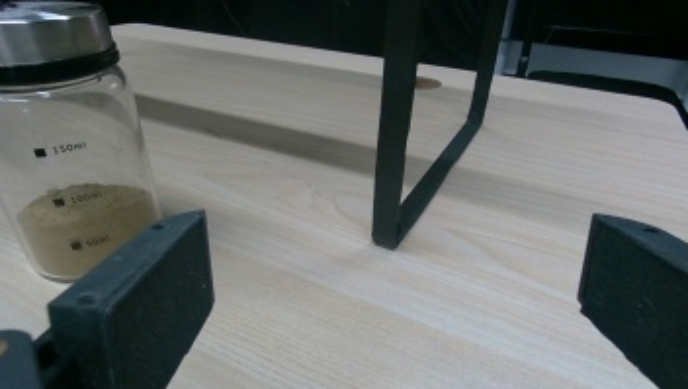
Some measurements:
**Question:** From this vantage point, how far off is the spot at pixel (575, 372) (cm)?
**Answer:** 12.0 cm.

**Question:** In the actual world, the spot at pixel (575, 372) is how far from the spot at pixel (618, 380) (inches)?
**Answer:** 0.5 in.

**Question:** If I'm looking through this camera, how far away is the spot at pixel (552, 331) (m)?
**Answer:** 0.134 m.

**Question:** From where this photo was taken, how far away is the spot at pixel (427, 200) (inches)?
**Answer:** 7.8 in.

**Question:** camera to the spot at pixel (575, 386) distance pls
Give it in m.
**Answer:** 0.116 m.

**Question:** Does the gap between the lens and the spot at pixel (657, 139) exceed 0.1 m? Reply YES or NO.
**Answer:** YES.

